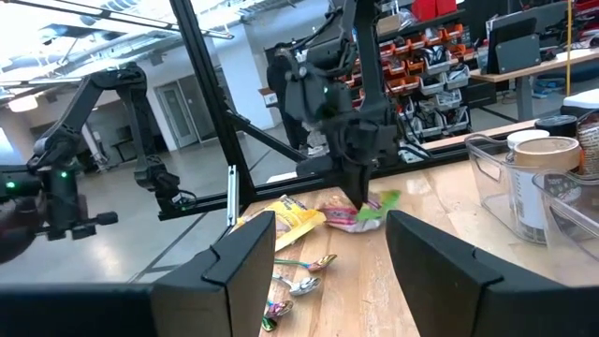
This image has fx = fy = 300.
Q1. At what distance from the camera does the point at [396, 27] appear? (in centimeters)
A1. It's 199.4 centimeters away.

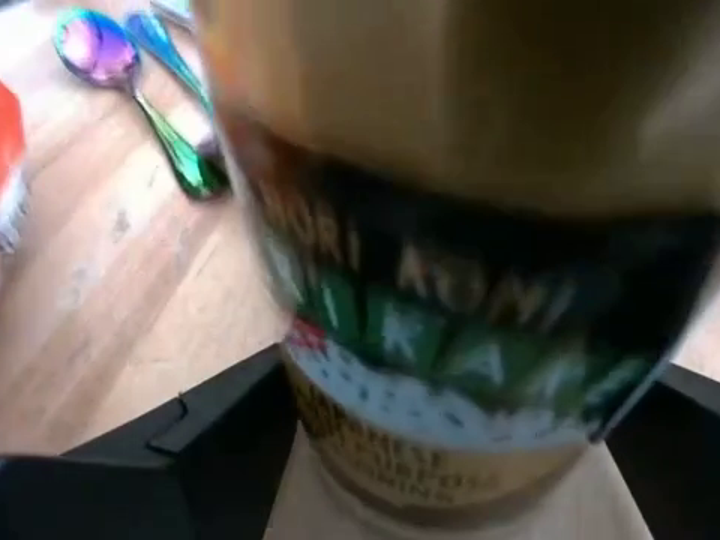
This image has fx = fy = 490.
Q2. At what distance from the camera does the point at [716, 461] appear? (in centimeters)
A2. It's 6.4 centimeters away.

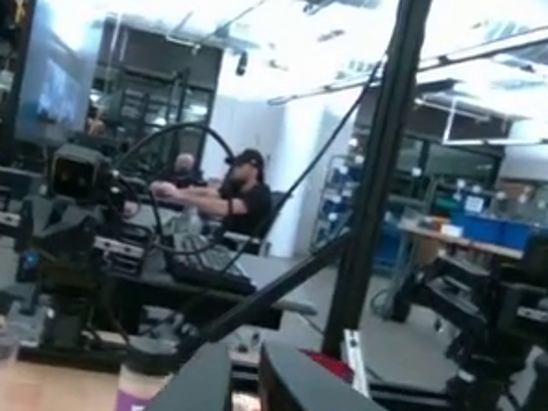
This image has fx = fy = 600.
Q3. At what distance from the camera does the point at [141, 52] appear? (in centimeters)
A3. It's 489.2 centimeters away.

